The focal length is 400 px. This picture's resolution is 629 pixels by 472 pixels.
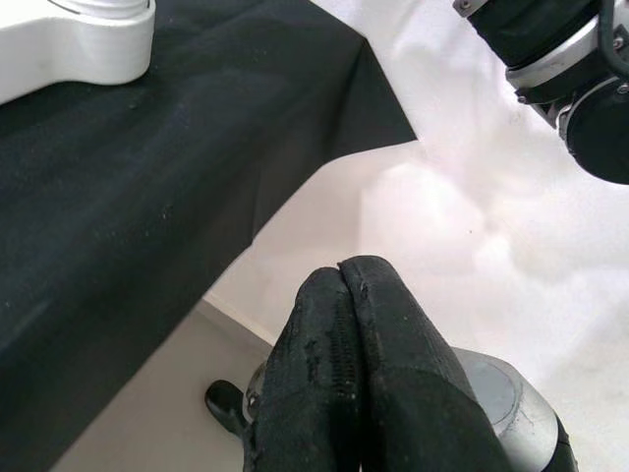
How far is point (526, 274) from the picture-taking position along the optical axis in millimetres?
497

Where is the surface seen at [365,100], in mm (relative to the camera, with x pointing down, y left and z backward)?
(-142, -48, -418)

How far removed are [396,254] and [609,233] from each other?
0.25 m

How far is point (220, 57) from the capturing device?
281 millimetres

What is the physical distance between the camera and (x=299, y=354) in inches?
2.67

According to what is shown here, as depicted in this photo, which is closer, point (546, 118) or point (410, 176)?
point (546, 118)

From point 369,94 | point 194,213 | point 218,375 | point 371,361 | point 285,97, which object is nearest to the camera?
point 371,361

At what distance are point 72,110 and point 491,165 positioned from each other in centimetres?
38.2

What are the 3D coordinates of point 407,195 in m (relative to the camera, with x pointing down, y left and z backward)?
(-0.052, -0.111, -0.500)

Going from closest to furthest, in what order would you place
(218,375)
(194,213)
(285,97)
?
(194,213) → (285,97) → (218,375)

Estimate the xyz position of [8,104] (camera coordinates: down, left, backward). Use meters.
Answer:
(-0.068, 0.160, -0.204)

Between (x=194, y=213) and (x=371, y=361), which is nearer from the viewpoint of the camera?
(x=371, y=361)

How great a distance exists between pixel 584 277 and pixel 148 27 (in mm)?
499

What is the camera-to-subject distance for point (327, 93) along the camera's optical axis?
1.142 ft

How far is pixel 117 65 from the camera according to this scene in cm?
22.1

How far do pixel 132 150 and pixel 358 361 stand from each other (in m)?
0.19

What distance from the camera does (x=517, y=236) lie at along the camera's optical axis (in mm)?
468

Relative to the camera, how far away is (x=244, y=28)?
1.023ft

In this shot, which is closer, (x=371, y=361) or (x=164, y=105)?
(x=371, y=361)

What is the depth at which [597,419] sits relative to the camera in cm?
59.4

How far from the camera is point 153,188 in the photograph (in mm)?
207

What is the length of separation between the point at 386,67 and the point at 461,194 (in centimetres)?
16.8
